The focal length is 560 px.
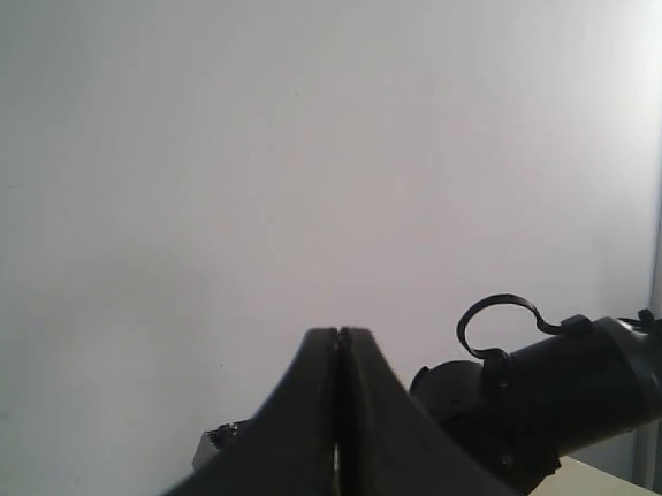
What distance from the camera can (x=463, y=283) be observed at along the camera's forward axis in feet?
3.200

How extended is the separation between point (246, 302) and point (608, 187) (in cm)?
84.3

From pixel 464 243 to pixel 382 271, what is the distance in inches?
7.19

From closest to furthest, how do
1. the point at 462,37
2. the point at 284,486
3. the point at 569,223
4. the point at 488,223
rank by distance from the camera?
the point at 284,486 → the point at 462,37 → the point at 488,223 → the point at 569,223

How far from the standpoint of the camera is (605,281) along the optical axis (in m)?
1.240

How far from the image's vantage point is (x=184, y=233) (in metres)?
0.671

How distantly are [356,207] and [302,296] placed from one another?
14.8 centimetres

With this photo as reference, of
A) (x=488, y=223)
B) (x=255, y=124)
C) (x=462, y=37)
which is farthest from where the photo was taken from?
(x=488, y=223)

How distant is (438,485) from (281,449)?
0.020 meters

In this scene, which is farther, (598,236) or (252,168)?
(598,236)

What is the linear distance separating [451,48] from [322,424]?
872 millimetres

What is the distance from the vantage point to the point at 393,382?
0.094 metres

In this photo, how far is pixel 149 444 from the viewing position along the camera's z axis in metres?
0.691

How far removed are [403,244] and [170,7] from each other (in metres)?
0.467

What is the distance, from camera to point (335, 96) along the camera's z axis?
0.759 metres

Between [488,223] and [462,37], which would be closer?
[462,37]

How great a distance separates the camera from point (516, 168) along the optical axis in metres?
1.002

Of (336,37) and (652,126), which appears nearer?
(336,37)

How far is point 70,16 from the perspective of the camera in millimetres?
566

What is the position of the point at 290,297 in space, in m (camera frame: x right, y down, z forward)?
(-0.055, 0.067, 0.772)

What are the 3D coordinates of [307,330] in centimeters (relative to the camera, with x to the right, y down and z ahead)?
(-3.2, 11.5, 79.8)

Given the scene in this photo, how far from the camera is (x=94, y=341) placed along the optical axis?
63.3 centimetres

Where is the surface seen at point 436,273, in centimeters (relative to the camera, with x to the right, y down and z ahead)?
(17.4, 4.1, 93.3)
